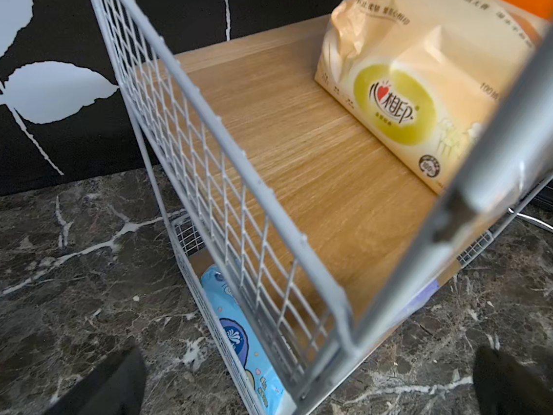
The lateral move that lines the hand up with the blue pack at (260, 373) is 4.7 cm left.
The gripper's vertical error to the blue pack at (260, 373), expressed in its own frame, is 17.6 cm down.
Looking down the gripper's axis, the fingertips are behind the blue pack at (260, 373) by 11.7 cm.
